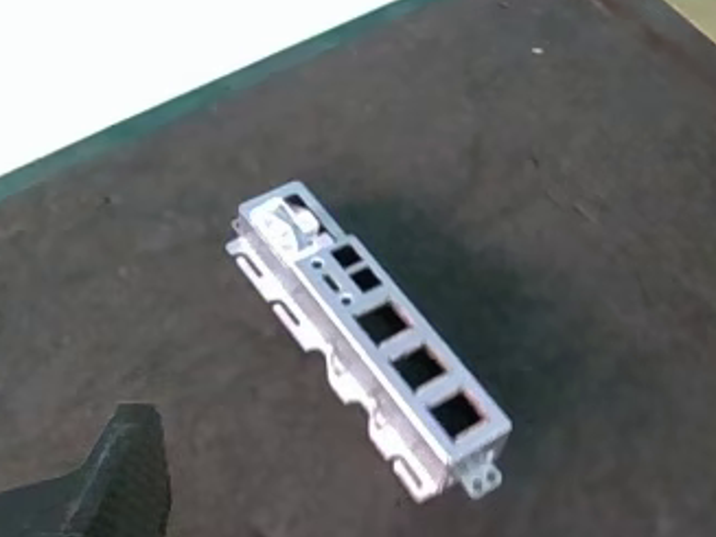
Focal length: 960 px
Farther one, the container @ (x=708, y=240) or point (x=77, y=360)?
the container @ (x=708, y=240)
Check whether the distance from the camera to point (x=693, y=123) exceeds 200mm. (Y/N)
Y
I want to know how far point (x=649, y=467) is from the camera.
approximately 275mm
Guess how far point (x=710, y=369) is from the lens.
approximately 300mm
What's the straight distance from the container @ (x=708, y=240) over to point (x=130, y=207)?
approximately 197mm
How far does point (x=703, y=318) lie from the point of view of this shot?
approximately 312mm
